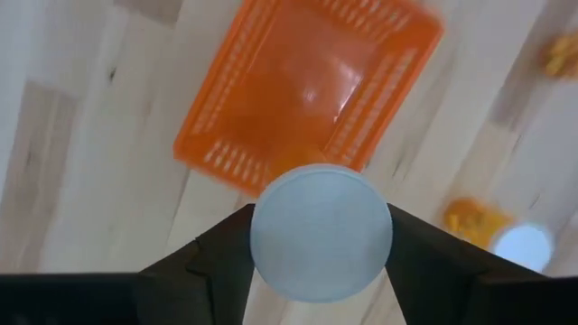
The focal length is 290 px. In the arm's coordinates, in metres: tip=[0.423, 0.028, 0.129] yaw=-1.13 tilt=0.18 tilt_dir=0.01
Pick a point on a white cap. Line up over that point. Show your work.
White cap: at (321, 233)
Spot straight below the gripper: (317, 213)
Error right in the image ≈ -0.003 m
Error up in the image ≈ 0.001 m
Image right, in the arm's axes = (cos(yaw), sin(yaw)) = (cos(-1.13), sin(-1.13)) = (0.427, -0.904)
Image up, in the arm's axes = (-sin(yaw), cos(yaw)) = (0.904, 0.427)
Move = error right × image right + error up × image up = -0.003 × (0.427, -0.904) + 0.001 × (0.904, 0.427) = (0.000, 0.003) m
Target = tip + move = (0.423, 0.028) + (0.000, 0.003) = (0.423, 0.031) m
Length of the move = √(0.000² + 0.003²) = 0.003 m
Lined up to begin with (within 0.02 m)? 0.003 < 0.02, so yes
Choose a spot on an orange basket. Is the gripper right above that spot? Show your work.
Orange basket: at (320, 61)
Spot straight below the gripper: (317, 213)
Error right in the image ≈ 0.023 m
Error up in the image ≈ 0.073 m
Image right, in the arm's axes = (cos(yaw), sin(yaw)) = (cos(-1.13), sin(-1.13)) = (0.427, -0.904)
Image up, in the arm's axes = (-sin(yaw), cos(yaw)) = (0.904, 0.427)
Move = error right × image right + error up × image up = 0.023 × (0.427, -0.904) + 0.073 × (0.904, 0.427) = (0.076, 0.010) m
Target = tip + move = (0.423, 0.028) + (0.076, 0.010) = (0.499, 0.038) m
Length of the move = √(0.076² + 0.010²) = 0.077 m
Lined up (within 0.02 m)? 0.077 ≥ 0.02, so no
